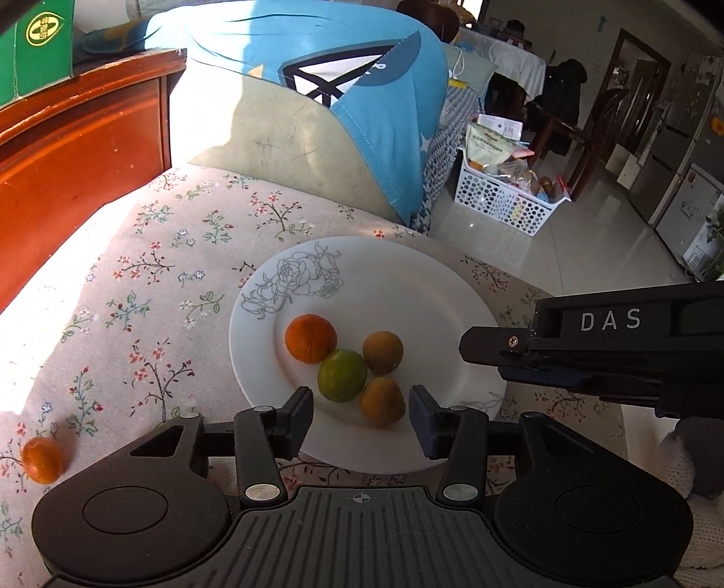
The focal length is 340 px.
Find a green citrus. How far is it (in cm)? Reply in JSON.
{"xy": [342, 376], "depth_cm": 19.6}
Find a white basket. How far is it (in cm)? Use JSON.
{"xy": [507, 204], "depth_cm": 110.4}
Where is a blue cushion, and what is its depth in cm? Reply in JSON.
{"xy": [317, 68], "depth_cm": 25.9}
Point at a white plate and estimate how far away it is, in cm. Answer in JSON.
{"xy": [407, 290], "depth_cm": 28.7}
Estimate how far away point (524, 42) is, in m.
1.826
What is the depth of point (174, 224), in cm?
29.5
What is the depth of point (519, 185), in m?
1.042
